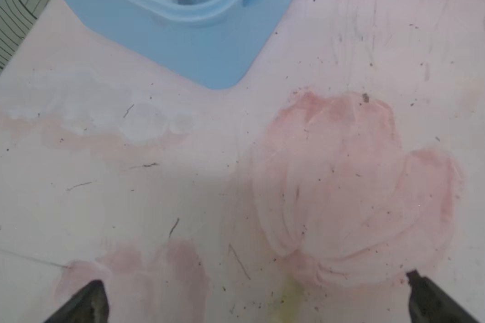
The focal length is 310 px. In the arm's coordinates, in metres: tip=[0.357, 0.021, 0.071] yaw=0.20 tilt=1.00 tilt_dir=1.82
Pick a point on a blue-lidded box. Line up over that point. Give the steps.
Blue-lidded box: at (197, 13)
Spot straight below the gripper: (268, 303)
Error right in the image ≈ -0.026 m
Error up in the image ≈ 0.103 m
Image right, in the arm's axes = (cos(yaw), sin(yaw)) = (cos(0.20), sin(0.20)) = (0.980, 0.199)
Image up, in the arm's axes = (-sin(yaw), cos(yaw)) = (-0.199, 0.980)
Move = error right × image right + error up × image up = -0.026 × (0.980, 0.199) + 0.103 × (-0.199, 0.980) = (-0.046, 0.096) m
Goal = tip + move = (0.357, 0.021) + (-0.046, 0.096) = (0.311, 0.117) m
Distance to move = √((-0.046)² + 0.096²) = 0.106 m
Already lined up (within 0.02 m)? 0.106 ≥ 0.02, so no
